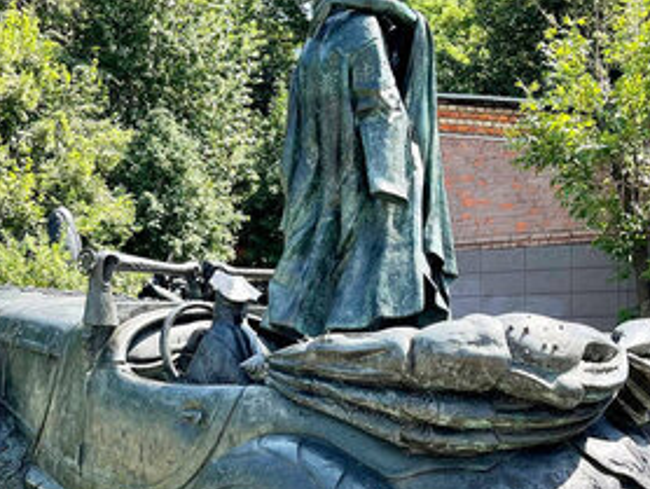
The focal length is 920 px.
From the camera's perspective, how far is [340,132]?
14.1ft

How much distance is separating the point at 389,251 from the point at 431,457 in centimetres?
111

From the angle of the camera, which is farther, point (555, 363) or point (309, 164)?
point (309, 164)

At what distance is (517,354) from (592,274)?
7.53 m

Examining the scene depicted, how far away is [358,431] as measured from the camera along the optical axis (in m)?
3.45

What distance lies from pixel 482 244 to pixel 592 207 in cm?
169

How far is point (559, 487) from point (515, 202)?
7.83 metres

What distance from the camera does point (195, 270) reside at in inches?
225

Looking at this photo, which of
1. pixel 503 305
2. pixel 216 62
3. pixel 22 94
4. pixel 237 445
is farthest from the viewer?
pixel 216 62

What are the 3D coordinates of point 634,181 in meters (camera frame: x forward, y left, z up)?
(9.45, -3.08, 0.61)

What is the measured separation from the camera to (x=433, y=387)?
10.6 ft

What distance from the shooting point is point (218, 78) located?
21814 millimetres

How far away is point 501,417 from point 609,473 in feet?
1.61

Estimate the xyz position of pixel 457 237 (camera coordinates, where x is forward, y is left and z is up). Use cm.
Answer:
(1093, -154, 6)

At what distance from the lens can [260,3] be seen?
26.6m

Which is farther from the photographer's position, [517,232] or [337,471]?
[517,232]

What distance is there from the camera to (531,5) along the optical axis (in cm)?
1898

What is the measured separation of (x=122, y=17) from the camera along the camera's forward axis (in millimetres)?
21480

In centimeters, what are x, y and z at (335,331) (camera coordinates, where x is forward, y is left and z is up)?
(408, -5, -39)

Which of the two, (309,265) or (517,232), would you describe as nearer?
(309,265)

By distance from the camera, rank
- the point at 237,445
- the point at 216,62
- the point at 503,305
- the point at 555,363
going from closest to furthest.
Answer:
the point at 555,363
the point at 237,445
the point at 503,305
the point at 216,62

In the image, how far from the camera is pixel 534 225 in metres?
10.7

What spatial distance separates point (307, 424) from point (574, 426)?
1004 mm
